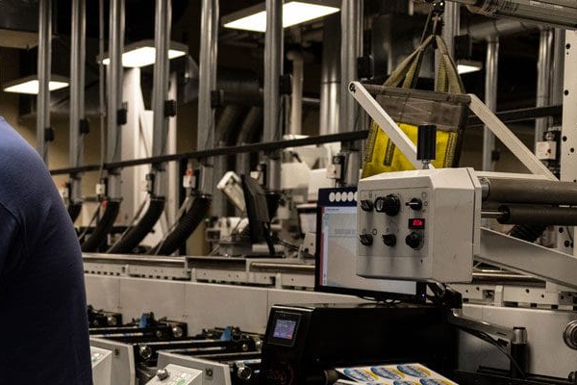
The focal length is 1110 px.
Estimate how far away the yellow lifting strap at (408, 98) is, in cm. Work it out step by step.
Endpoints: (436, 35), (436, 168)
Actual size: about 35.4 cm
Size in the image = 168 - 35 = 133 px
Depth = focal length * actual size / size in the image = 1110 * 35.4 / 133 = 295.4 cm
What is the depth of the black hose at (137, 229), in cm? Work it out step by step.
Endpoints: (164, 197), (119, 253)
Actual size: about 38.0 cm
Size in the image = sqrt((164 - 119)^2 + (253 - 197)^2) = 72 px
Depth = focal length * actual size / size in the image = 1110 * 38.0 / 72 = 585.8 cm
